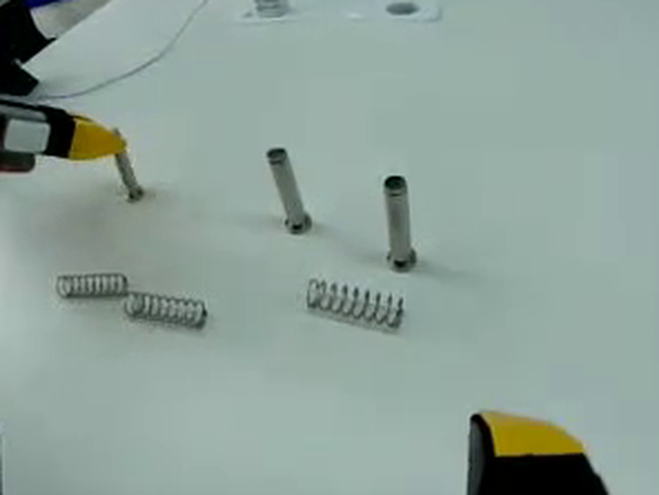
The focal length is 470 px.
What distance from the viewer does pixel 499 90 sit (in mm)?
351

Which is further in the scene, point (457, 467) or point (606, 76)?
point (606, 76)

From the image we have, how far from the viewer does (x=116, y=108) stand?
0.461m

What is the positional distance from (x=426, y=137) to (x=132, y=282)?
227 millimetres

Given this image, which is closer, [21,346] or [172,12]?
[21,346]

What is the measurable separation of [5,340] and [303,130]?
275mm

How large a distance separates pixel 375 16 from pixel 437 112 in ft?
0.689

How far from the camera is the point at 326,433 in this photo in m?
0.203

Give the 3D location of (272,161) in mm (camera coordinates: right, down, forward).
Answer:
(-30, -46, 250)

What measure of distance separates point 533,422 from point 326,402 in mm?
125

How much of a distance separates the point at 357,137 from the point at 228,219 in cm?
11.4

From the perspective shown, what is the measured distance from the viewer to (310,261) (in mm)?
272

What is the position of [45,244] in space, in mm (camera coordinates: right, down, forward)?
(-224, 1, 325)

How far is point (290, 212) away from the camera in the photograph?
279mm

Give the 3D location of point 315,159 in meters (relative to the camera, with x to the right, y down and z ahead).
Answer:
(-0.010, -0.063, 0.334)

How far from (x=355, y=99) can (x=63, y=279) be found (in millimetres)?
268

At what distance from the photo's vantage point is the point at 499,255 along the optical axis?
0.826 ft

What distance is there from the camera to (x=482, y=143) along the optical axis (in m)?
0.313

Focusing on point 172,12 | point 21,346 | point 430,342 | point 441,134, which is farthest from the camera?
point 172,12

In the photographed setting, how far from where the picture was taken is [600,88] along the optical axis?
0.333 metres

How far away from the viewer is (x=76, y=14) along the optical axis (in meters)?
2.890

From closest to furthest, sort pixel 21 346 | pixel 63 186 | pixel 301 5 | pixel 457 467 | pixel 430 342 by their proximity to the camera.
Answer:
pixel 457 467, pixel 430 342, pixel 21 346, pixel 63 186, pixel 301 5

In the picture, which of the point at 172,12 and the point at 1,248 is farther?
the point at 172,12
